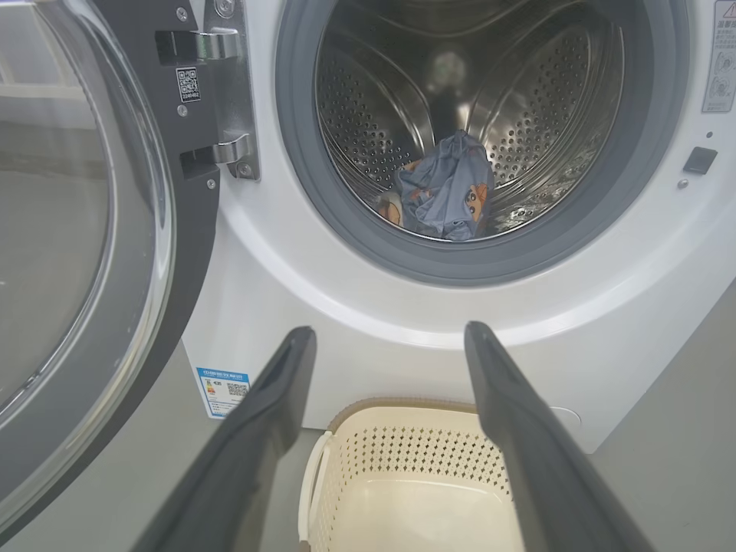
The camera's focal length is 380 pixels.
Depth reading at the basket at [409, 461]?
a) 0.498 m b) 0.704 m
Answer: a
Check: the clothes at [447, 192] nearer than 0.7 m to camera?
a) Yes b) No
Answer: a
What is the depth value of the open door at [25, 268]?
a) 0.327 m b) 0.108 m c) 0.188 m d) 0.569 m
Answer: c
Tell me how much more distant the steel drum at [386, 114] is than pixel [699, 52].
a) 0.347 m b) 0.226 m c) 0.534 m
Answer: a
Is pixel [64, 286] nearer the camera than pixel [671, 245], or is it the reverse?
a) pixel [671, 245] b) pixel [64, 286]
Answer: b
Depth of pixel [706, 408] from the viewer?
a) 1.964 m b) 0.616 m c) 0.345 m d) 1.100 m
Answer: b
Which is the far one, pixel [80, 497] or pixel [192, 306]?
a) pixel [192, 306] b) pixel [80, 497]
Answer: b
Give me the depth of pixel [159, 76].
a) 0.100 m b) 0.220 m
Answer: b
